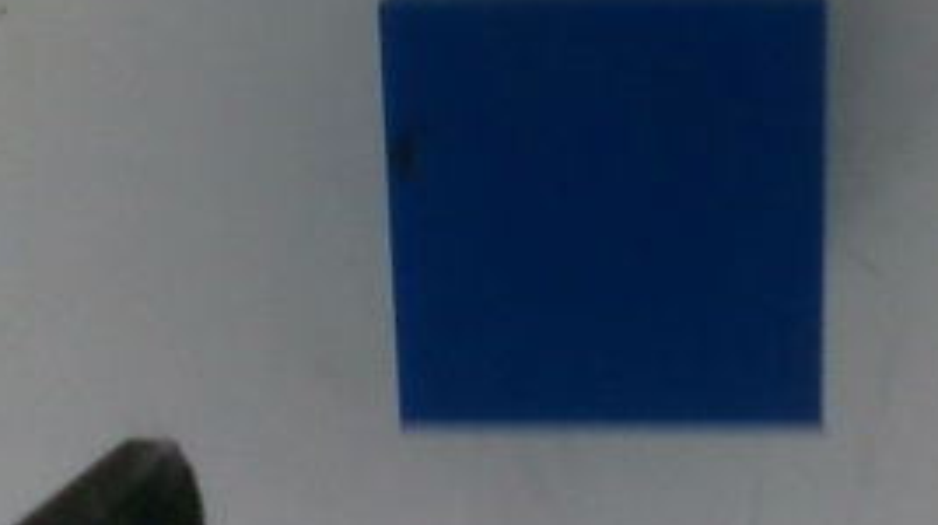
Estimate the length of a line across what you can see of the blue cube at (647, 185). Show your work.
Actual span ≈ 4.8 cm
Edges: (390, 185), (820, 185)
Apparent span = 820 - 390 = 430 px
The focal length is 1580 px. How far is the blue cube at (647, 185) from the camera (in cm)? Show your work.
Distance from the camera = focal length × actual span / apparent span = 1580 × 4.8 / 430 = 17.6 cm
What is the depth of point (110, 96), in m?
0.22
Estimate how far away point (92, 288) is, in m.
0.23
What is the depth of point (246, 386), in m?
0.23
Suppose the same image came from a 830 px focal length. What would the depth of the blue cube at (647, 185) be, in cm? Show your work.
Distance from the camera = focal length × actual span / apparent span = 830 × 4.8 / 430 = 9.3 cm
